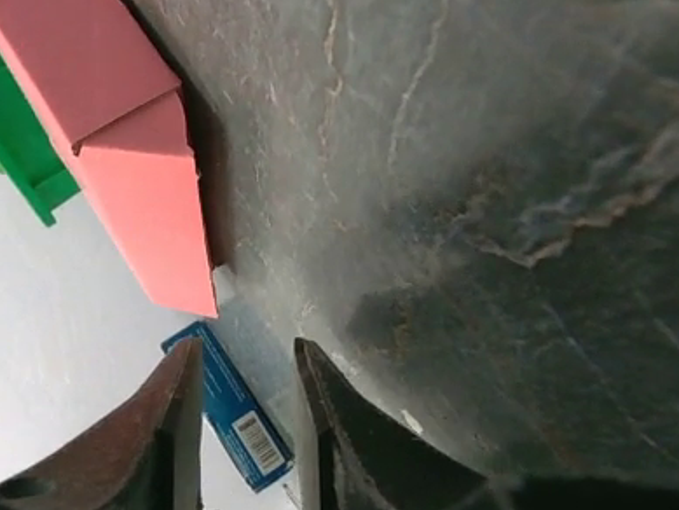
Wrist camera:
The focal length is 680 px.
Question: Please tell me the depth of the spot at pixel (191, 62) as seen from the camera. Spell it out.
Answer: thirteen centimetres

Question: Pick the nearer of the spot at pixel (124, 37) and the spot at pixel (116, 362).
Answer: the spot at pixel (124, 37)

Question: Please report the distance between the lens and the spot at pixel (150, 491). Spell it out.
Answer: eight centimetres

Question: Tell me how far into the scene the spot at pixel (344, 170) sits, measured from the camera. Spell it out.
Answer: nine centimetres

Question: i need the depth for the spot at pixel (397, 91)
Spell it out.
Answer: seven centimetres

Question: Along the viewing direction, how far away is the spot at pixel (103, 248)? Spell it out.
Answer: seventy-nine centimetres

